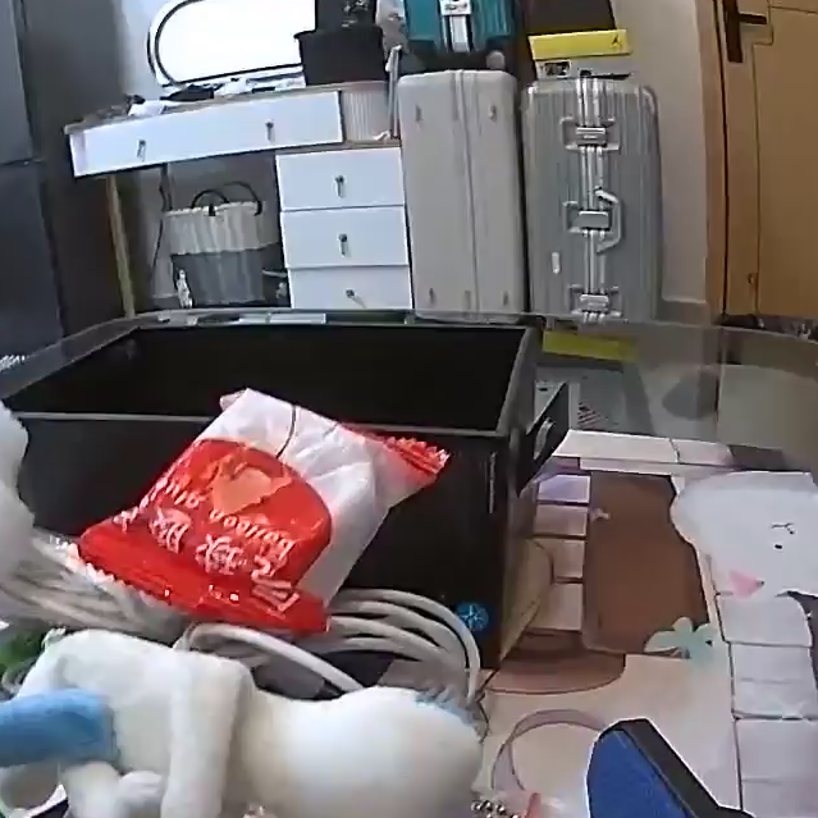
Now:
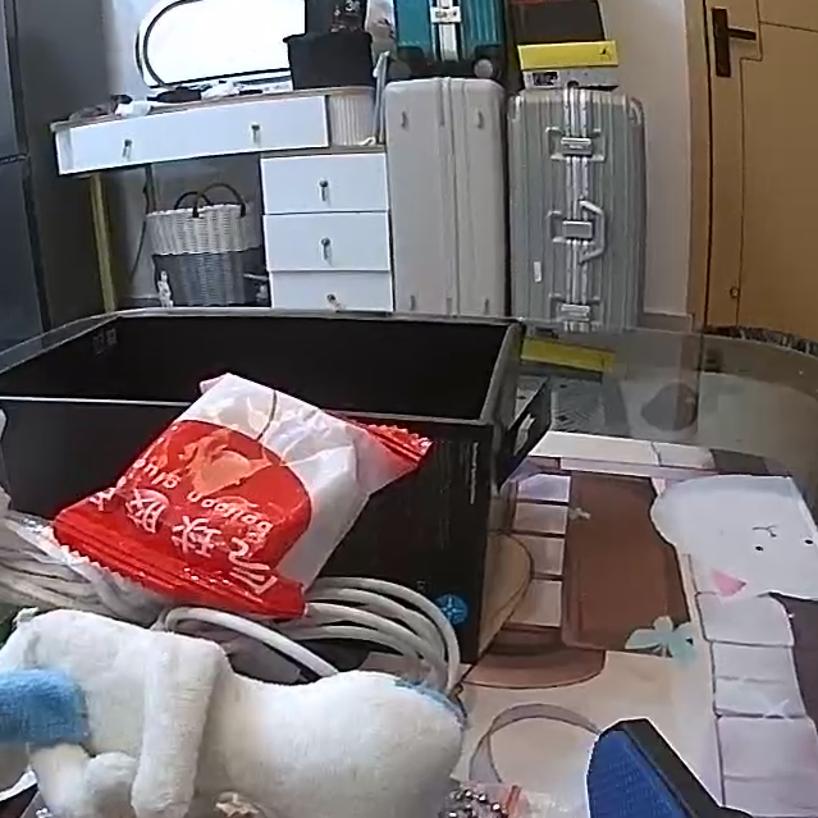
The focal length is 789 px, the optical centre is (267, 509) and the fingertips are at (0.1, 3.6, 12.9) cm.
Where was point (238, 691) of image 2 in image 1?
[263, 708]
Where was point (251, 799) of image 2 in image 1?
[277, 812]
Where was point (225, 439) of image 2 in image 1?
[245, 457]
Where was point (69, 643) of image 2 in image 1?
[96, 663]
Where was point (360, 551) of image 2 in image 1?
[380, 561]
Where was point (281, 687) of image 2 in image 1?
[304, 703]
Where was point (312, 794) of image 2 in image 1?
[336, 806]
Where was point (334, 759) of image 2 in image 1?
[357, 773]
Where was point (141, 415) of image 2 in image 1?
[162, 431]
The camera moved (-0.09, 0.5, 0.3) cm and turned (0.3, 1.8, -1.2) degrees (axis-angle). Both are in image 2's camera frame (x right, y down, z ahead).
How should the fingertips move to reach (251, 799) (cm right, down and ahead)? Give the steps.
Match in image 1: (277, 812)
Lens distortion: too large to triangulate
Depth by eye ~ 13.7 cm
Right of the camera ~ -0.3 cm
Down from the camera ~ 5.3 cm
Offset = (right, down, depth) - fingertips = (-0.3, 5.3, 13.7) - (0.1, 3.6, 12.9) = (-0.4, 1.7, 0.8) cm
Would the fingertips close on that exact spot? maybe
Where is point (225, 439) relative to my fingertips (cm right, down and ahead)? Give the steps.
Match in image 1: (245, 457)
Lens distortion: small
Without the rotation = (245, 457) rotated by (-0.3, -1.8, 1.2) degrees = (221, 460)
Disparity in y = 460 - 439 = 21 px
Pixels from centre = 460 - 509 = -49 px
Depth = (focal length * move down - pixels from centre * move ahead) / disparity = (789 * 0.5 - (-49) * 0.3) / 21 = (394.5 - (-14.7)) / 21 = 409.2 / 21 = 19.5 cm
Right of the camera = (x - centre x) * depth / focal length = (225 - 267) * 19.5 / 789 = -1.0 cm
Down from the camera = (y - centre y) * depth / focal length = (439 - 509) * 19.5 / 789 = -1.7 cm
Offset = (right, down, depth) - fingertips = (-1.0, -1.7, 19.5) - (0.1, 3.6, 12.9) = (-1.1, -5.3, 6.6) cm
Would the fingertips close on that exact spot? no
